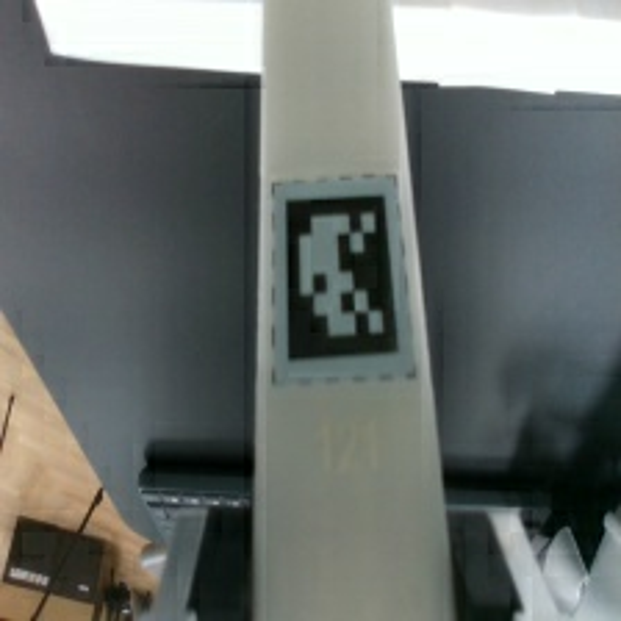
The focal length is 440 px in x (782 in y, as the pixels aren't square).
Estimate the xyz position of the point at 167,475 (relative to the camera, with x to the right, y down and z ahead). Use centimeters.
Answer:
(-15.6, 10.2, 46.6)

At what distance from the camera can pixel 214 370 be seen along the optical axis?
376mm

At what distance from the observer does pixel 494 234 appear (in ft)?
0.93

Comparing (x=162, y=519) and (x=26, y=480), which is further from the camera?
(x=26, y=480)

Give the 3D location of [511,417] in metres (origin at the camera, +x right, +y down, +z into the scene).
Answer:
(0.175, 0.056, 0.391)

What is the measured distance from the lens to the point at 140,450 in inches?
17.95

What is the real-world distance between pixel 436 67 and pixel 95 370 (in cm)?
32.5

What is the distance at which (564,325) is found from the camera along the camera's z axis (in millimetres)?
326

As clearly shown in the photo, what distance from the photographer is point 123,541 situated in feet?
9.15

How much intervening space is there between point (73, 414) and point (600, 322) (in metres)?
0.46

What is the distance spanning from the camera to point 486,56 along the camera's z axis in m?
0.19

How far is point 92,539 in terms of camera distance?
2.82 meters

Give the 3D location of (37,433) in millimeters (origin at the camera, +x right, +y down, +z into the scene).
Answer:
(-1353, 352, 2142)

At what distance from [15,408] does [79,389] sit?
79.20 inches

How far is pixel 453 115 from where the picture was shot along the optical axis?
24.0 centimetres

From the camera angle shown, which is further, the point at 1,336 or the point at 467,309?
the point at 1,336

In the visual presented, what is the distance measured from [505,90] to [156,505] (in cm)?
41.2

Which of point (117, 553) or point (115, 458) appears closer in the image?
point (115, 458)

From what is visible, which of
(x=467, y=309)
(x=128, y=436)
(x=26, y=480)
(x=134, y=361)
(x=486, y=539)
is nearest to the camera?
(x=486, y=539)

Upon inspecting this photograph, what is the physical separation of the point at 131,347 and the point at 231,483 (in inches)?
5.65

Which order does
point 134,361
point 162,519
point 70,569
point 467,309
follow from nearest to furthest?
point 467,309, point 134,361, point 162,519, point 70,569

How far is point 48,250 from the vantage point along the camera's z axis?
310mm

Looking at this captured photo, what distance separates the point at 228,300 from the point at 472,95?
0.612 feet
